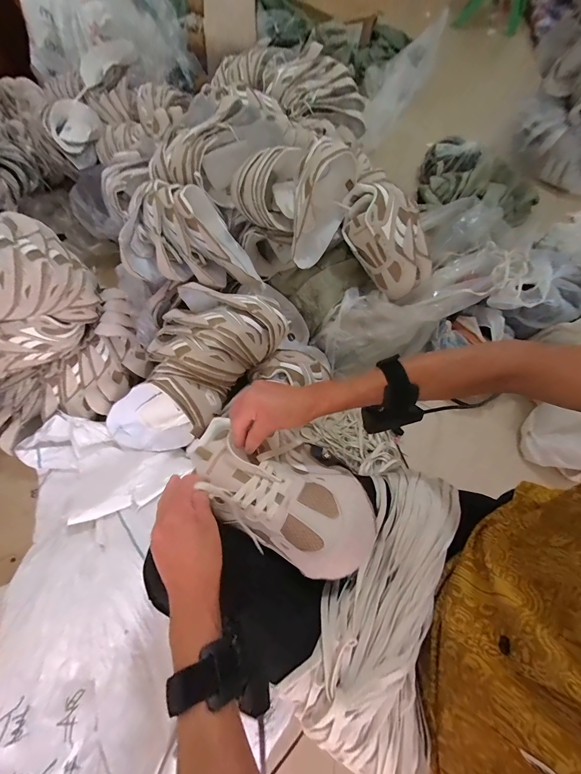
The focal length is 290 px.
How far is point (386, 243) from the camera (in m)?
0.70
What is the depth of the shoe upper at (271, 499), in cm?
34.2
